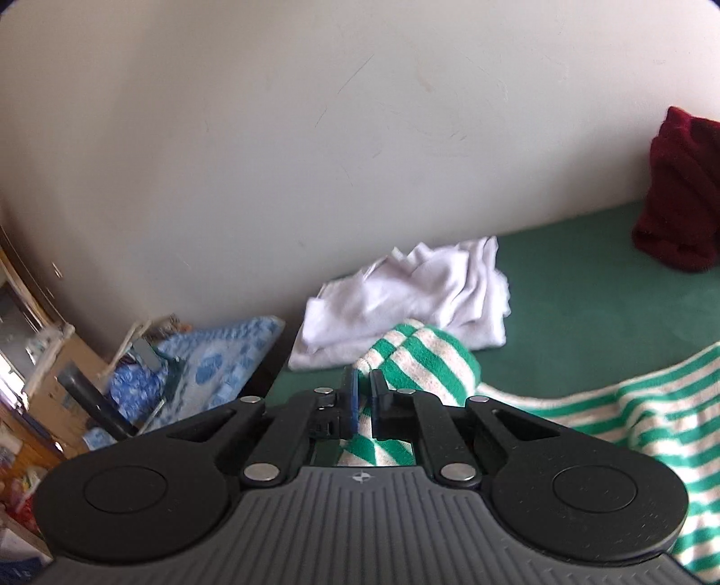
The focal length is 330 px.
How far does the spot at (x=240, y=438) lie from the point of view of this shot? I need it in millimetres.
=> 70 mm
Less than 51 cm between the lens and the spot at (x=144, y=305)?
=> no
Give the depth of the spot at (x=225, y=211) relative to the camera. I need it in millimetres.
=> 514 mm
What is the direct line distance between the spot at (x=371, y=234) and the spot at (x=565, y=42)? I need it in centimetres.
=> 37.1 cm
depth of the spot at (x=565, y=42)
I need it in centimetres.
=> 23.3 cm
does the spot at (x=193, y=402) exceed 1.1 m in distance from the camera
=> no
